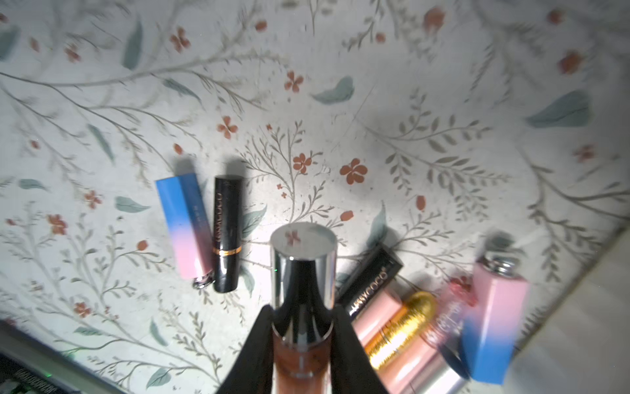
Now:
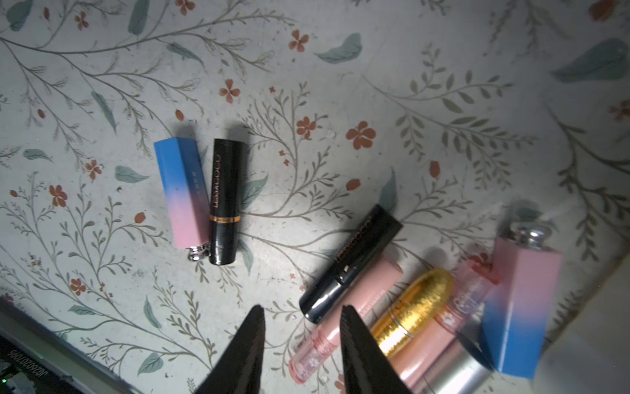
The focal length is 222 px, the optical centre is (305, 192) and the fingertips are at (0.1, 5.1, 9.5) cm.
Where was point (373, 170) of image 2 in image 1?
[365, 203]
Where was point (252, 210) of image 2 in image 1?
[253, 238]
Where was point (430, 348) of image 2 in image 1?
[416, 361]
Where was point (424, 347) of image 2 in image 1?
[410, 361]
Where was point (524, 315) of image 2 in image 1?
[495, 332]
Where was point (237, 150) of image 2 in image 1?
[236, 185]
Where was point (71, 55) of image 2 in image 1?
[63, 88]
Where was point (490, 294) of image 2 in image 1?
[467, 314]
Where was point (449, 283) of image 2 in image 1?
[433, 306]
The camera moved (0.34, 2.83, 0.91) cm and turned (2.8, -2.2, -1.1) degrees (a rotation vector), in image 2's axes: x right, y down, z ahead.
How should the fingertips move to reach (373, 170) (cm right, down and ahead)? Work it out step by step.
In image 1: (365, 203)
Lens distortion: small
Corrected for the turn = (365, 203) rotated by (-2.8, 2.2, 1.1) degrees = (374, 215)
Parallax in y = 215 − 170 = 45 px
Pixels from centre = 215 − 192 = 23 px
Depth = (focal length × move down − pixels from centre × move ahead) / parallax = (222 × 2.83 − 23 × 0.91) / 45 = (628.26 − 20.93) / 45 = 607.33 / 45 = 13.5 cm
Right of the camera = (x − centre x) × depth / focal length = (373 − 305) × 13.5 / 222 = 4.1 cm
Down from the camera = (y − centre y) × depth / focal length = (170 − 192) × 13.5 / 222 = -1.3 cm
From the fingertips = (right, down, depth) − fingertips = (4.1, -1.3, 13.5) − (0.1, 5.1, 9.5) = (4.0, -6.4, 4.0) cm
Would closing now pinch that exact spot? no
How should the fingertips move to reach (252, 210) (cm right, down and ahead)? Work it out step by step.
In image 1: (253, 238)
Lens distortion: small
Corrected for the turn = (253, 238) rotated by (-2.8, 2.2, 1.1) degrees = (260, 248)
Parallax in y = 248 − 210 = 38 px
Pixels from centre = 248 − 192 = 56 px
Depth = (focal length × move down − pixels from centre × move ahead) / parallax = (222 × 2.83 − 56 × 0.91) / 38 = (628.26 − 50.96) / 38 = 577.3 / 38 = 15.2 cm
Right of the camera = (x − centre x) × depth / focal length = (252 − 305) × 15.2 / 222 = -3.6 cm
Down from the camera = (y − centre y) × depth / focal length = (210 − 192) × 15.2 / 222 = 1.2 cm
From the fingertips = (right, down, depth) − fingertips = (-3.6, 1.2, 15.2) − (0.1, 5.1, 9.5) = (-3.7, -3.9, 5.7) cm
Would closing now pinch that exact spot? no
